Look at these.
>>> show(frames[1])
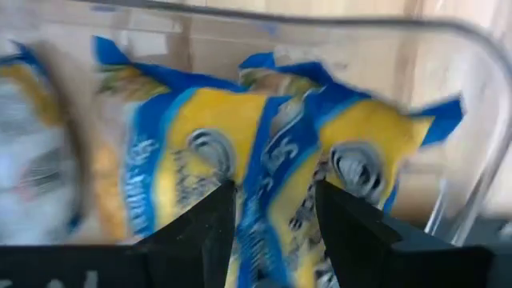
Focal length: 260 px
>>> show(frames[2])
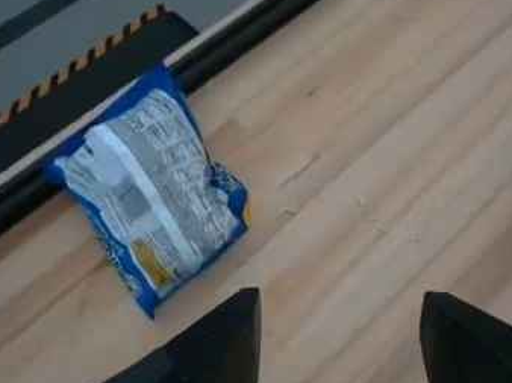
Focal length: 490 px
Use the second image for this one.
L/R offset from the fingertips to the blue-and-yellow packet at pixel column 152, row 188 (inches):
4.2 left
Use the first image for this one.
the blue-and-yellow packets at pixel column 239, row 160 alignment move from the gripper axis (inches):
0.6 left; 0.5 up
